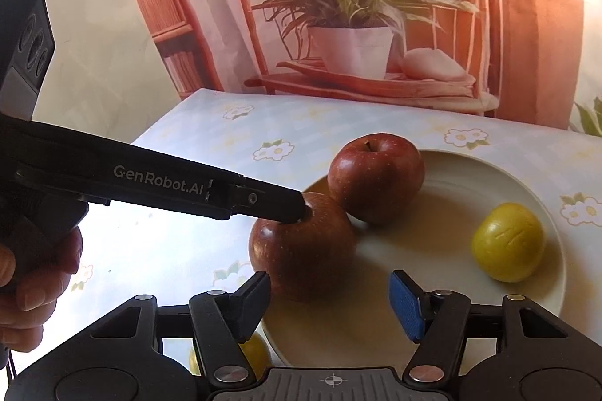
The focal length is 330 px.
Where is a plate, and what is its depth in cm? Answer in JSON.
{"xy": [353, 328], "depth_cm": 19.5}
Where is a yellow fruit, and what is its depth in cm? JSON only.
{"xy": [255, 350], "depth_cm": 16.5}
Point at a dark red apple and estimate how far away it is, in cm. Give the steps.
Location: (375, 176)
Opposite edges: (340, 150), (411, 200)
Size in the image = sqrt((411 - 340)^2 + (200 - 150)^2) = 87 px
Actual size ≈ 6.0 cm
Distance = focal length * actual size / size in the image = 330 * 6.0 / 87 = 22.8 cm
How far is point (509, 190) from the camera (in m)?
0.217
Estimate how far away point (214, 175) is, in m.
0.123
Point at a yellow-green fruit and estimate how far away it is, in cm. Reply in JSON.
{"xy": [508, 242], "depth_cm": 16.8}
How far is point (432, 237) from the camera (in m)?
0.228
